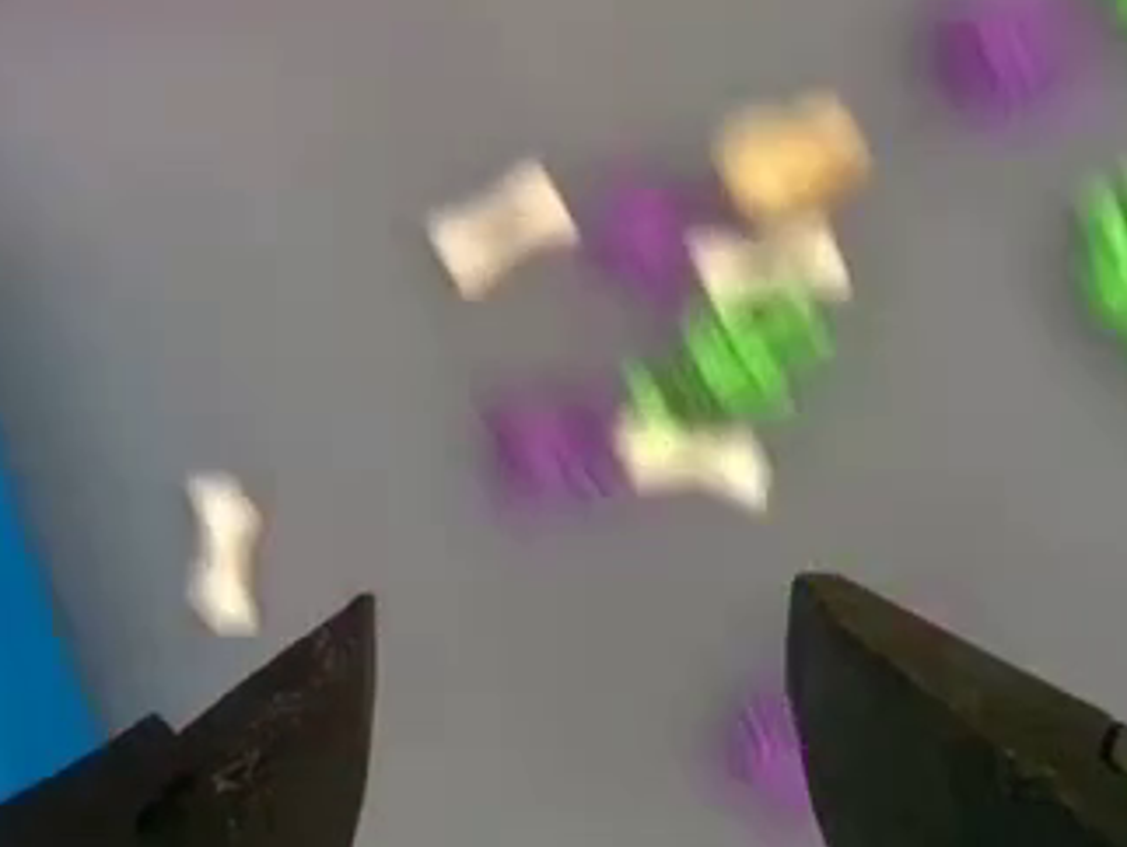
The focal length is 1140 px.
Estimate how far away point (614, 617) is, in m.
0.203
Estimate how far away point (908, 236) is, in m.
0.201
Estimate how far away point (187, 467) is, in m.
0.216
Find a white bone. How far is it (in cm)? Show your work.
Location: (509, 222)
Edges: (441, 263), (560, 196)
Apparent size = sqrt((560 - 441)^2 + (263 - 196)^2) = 137 px
Real size: about 2.5 cm
Distance from the camera = focal length * real size / apparent size = 1140 * 2.5 / 137 = 20.8 cm
